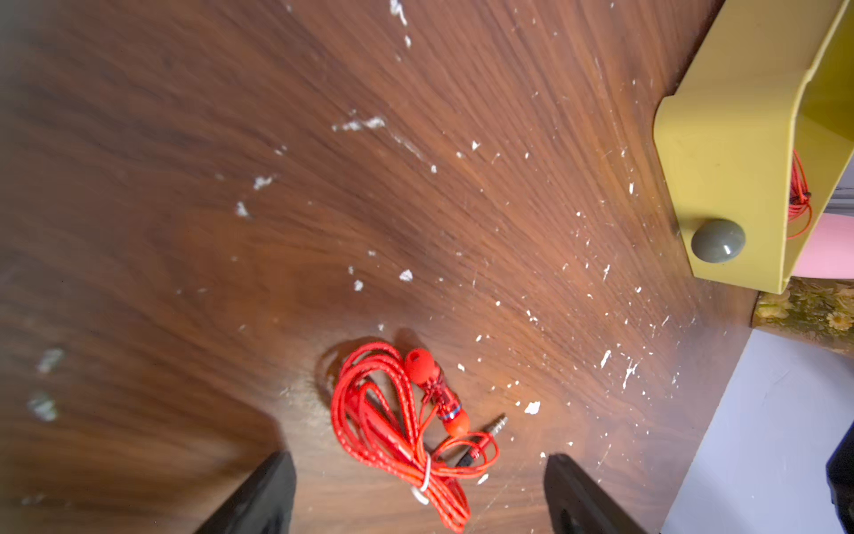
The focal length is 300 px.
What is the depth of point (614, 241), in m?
0.19
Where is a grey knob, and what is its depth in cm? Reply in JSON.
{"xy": [719, 240], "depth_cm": 20.7}
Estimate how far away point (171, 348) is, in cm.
7.5
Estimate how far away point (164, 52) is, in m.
0.06
